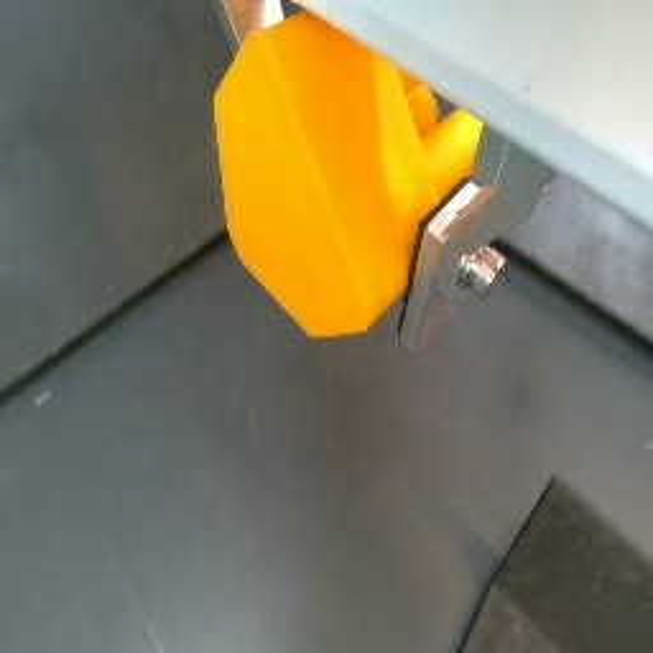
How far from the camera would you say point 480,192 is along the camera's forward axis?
3.93 inches

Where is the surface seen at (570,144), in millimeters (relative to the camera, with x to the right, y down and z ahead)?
(37, -20, 58)

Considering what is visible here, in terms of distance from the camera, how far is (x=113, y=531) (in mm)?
170

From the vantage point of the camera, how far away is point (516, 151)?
0.289 ft

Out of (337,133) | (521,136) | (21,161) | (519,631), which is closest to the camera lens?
(521,136)

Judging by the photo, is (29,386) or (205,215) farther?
(205,215)

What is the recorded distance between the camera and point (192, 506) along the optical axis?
176 mm

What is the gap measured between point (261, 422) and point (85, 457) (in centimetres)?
8.3

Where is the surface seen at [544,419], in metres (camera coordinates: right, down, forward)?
(0.117, 0.035, 0.205)

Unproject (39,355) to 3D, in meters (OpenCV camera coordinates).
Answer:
(-0.142, 0.010, 0.201)

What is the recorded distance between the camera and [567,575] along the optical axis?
0.15 metres

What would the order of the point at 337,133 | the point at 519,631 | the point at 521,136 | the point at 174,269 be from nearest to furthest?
the point at 521,136 → the point at 337,133 → the point at 519,631 → the point at 174,269

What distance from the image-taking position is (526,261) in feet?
0.83

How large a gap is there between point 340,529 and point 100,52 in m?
0.22

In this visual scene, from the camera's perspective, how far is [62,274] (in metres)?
0.21

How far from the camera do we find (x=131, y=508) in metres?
0.17

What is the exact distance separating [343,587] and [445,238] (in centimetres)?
11.6

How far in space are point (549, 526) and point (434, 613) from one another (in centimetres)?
5.1

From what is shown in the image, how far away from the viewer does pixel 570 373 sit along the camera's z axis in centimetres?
22.0

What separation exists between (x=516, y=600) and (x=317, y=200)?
0.14 meters

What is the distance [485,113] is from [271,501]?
0.15 meters

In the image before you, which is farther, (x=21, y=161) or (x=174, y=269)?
(x=174, y=269)

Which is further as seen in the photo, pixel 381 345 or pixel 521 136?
pixel 381 345
